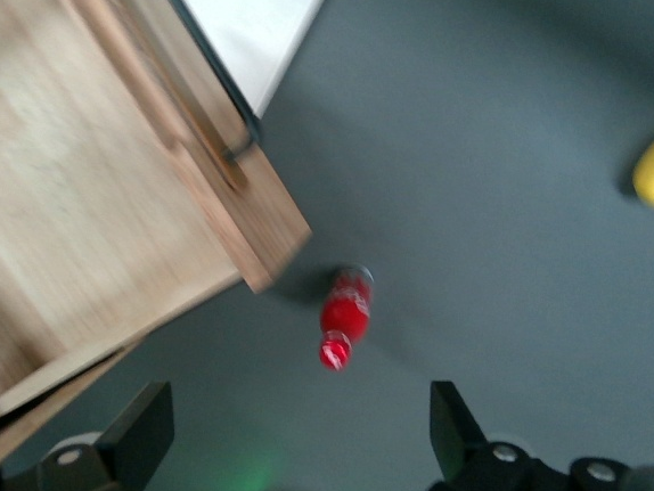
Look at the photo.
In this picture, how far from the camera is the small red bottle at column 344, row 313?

45.3 cm.

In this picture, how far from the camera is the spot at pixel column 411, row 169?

53.1 cm.

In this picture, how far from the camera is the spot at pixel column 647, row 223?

51.0 cm.

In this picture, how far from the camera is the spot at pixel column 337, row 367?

40.7 cm.

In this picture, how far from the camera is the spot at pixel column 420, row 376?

60.9 cm.

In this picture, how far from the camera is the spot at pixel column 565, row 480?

9.5 cm.

